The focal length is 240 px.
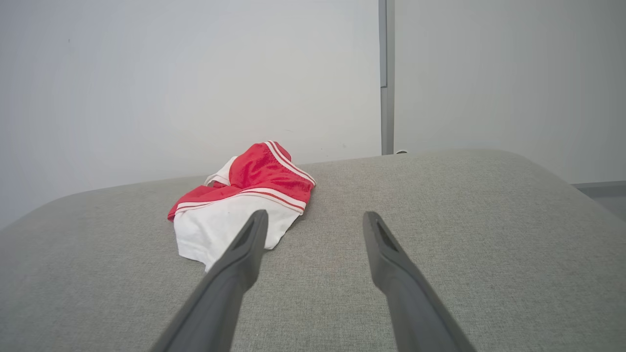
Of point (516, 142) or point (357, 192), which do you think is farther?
point (516, 142)

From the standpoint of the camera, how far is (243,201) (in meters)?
0.284

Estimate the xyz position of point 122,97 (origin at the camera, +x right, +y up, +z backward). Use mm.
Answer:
(-500, 206, -630)

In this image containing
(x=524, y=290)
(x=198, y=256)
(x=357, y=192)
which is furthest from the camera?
(x=357, y=192)

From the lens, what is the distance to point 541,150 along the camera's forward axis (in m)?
0.639

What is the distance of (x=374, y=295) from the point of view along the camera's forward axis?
20.9 centimetres

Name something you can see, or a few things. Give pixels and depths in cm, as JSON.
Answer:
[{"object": "garment", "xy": [244, 200], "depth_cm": 28.5}]

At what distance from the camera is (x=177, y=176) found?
731 mm

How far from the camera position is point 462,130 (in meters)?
0.629

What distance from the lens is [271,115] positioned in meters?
0.635

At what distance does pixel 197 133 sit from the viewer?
66.7cm

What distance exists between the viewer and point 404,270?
75 mm

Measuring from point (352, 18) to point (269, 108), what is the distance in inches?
11.12

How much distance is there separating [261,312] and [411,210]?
0.665ft

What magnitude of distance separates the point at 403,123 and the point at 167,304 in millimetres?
612

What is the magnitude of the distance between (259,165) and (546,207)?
36.0 centimetres

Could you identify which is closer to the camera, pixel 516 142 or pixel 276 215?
pixel 276 215

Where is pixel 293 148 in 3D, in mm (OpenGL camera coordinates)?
(-49, 73, -673)
